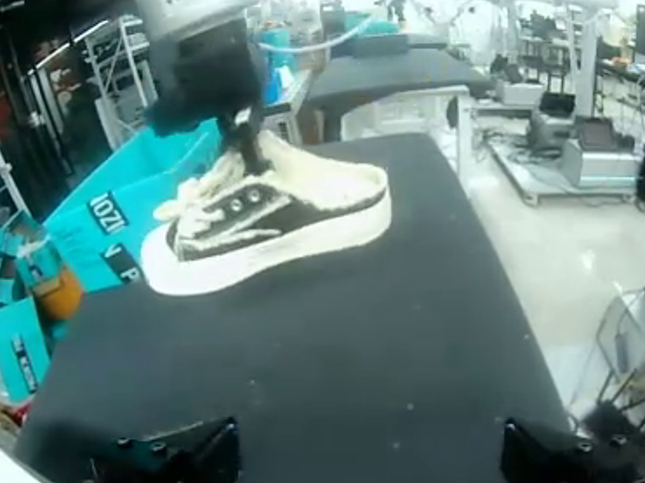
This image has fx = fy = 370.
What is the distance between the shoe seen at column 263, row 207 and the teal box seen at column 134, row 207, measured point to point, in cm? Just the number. 26.9
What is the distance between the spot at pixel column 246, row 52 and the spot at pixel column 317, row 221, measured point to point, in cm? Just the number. 15.8
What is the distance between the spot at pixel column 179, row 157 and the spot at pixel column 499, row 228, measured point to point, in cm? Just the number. 140.7
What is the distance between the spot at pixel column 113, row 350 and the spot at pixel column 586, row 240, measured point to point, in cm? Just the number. 182.0
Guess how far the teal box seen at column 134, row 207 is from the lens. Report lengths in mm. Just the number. 473
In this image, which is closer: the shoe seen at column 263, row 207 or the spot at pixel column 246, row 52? spot at pixel column 246, row 52
